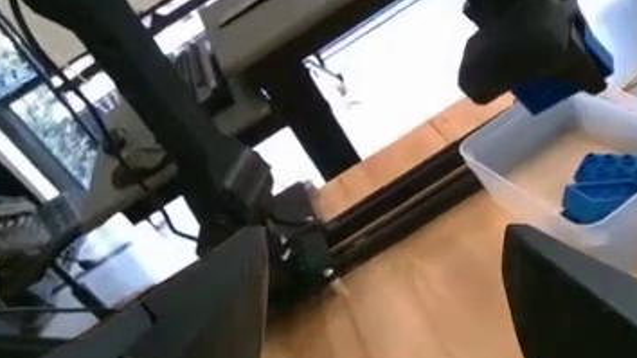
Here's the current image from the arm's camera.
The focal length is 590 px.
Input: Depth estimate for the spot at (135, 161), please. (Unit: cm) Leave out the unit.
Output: 97.8
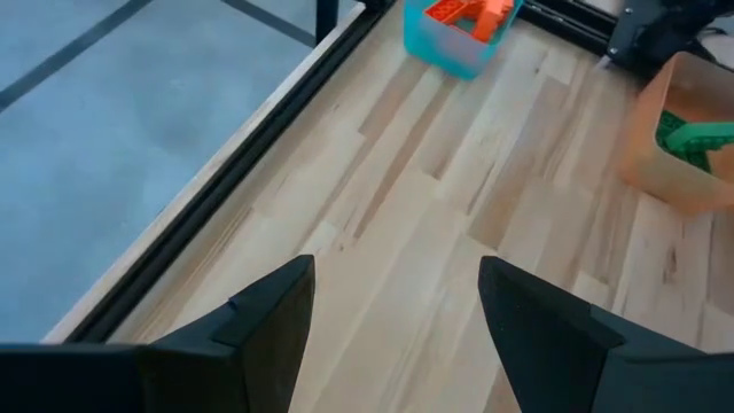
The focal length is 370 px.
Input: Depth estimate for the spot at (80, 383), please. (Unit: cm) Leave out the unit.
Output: 3.5
